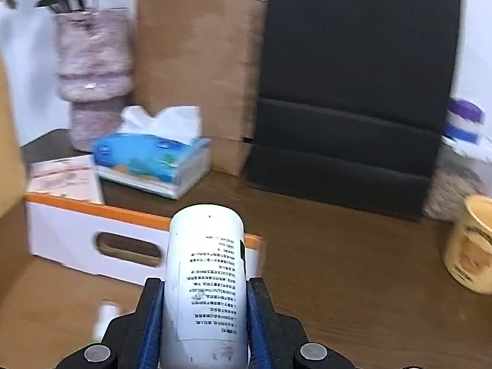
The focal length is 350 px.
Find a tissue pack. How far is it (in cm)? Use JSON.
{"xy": [161, 166], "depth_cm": 42.5}
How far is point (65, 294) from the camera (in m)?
0.290
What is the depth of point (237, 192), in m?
0.464
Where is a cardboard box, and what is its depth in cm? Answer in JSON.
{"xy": [17, 311], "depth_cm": 26.4}
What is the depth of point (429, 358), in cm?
23.0
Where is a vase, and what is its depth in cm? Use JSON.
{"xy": [92, 39], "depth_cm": 46.1}
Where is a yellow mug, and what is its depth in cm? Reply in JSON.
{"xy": [490, 240], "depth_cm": 26.7}
